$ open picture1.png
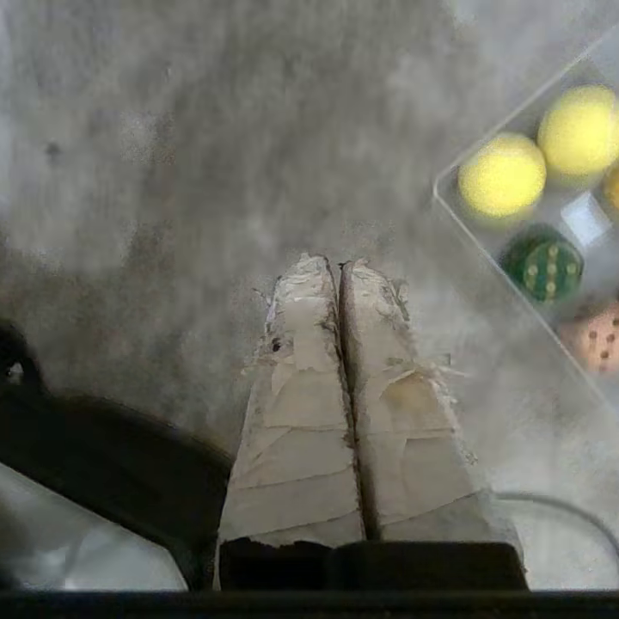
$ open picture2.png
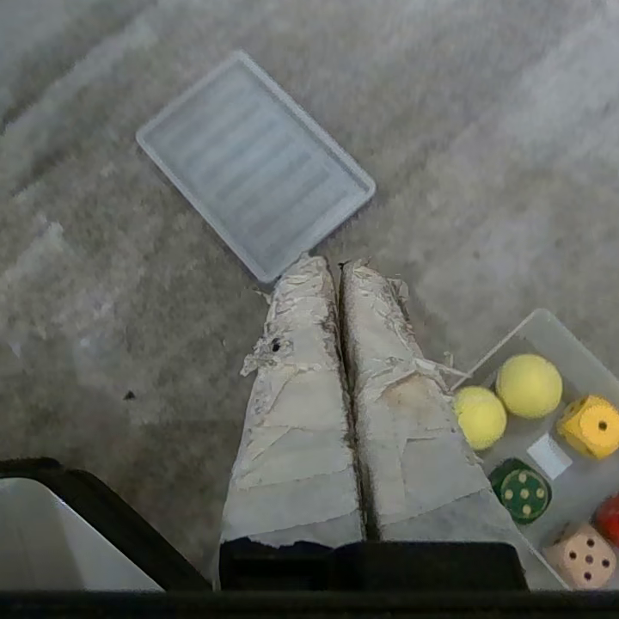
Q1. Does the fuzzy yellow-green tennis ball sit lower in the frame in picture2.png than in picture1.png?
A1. yes

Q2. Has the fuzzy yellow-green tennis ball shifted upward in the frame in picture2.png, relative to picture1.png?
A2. no

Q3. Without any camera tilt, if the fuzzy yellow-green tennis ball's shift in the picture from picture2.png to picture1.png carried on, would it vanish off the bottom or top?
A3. top

